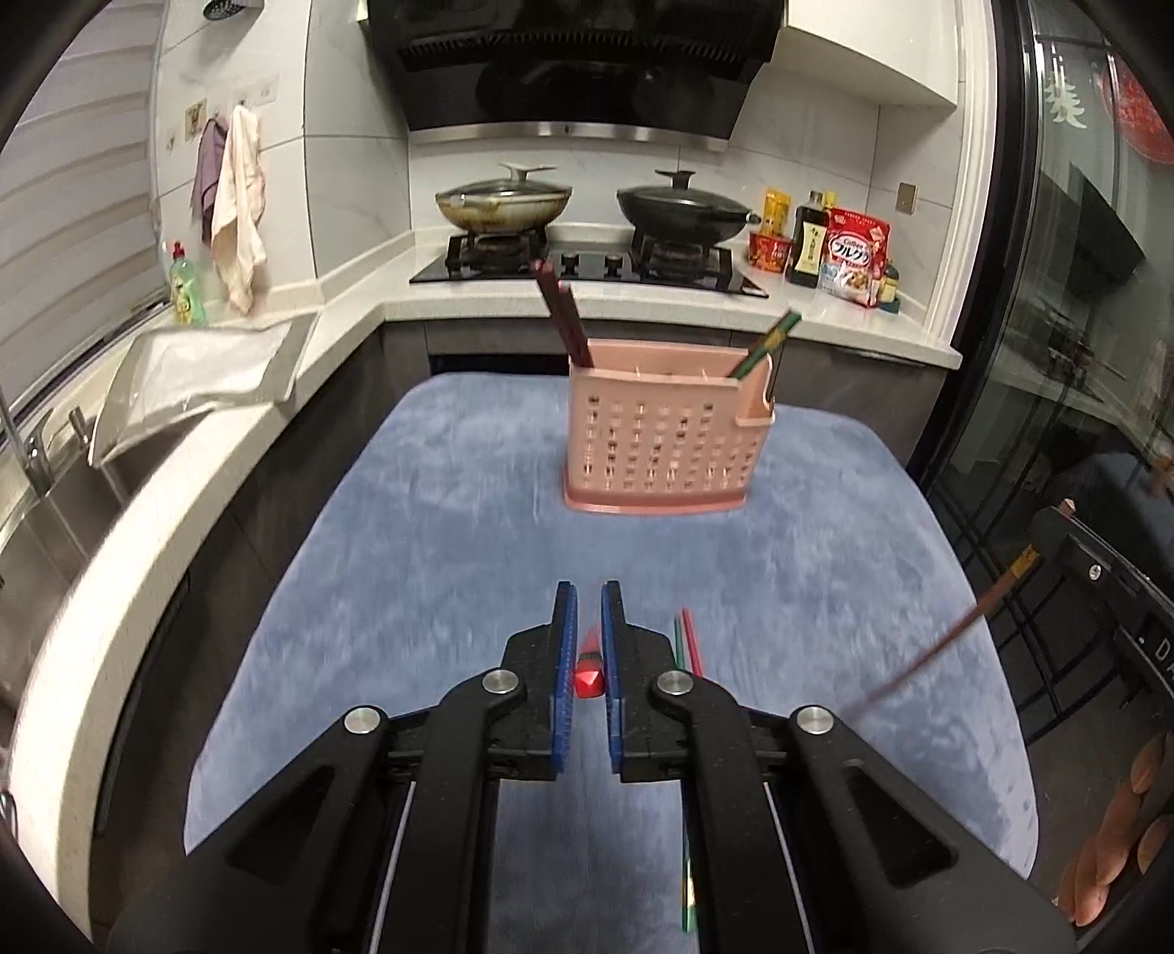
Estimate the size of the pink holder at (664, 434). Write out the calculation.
True size ≈ 16.0 cm
Opposite edges: (666, 513), (675, 343)
Size in the image = √((675 − 666)² + (513 − 343)²) = 170 px
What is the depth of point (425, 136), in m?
0.938
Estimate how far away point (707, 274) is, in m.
0.938
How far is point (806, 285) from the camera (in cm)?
102.5
